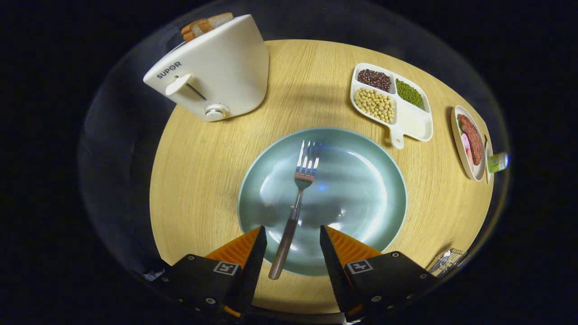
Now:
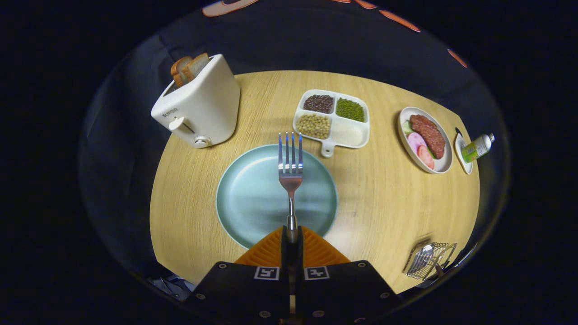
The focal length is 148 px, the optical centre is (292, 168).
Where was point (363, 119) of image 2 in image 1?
[424, 108]
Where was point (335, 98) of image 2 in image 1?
[392, 78]
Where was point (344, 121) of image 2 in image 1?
[408, 106]
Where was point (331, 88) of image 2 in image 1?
[383, 67]
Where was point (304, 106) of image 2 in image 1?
[359, 79]
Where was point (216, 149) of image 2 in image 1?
[236, 122]
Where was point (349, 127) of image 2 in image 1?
[414, 114]
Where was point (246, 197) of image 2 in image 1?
[284, 196]
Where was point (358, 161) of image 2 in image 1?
[420, 158]
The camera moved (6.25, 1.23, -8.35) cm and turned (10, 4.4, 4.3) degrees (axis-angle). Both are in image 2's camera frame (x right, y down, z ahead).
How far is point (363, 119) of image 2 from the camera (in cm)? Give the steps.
Same point in image 1: (424, 108)
Lens distortion: too large to triangulate
Estimated depth ≈ 29.3 cm
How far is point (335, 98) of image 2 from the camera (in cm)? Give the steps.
Same point in image 1: (392, 78)
Lens distortion: too large to triangulate
Estimated depth ≈ 31.8 cm
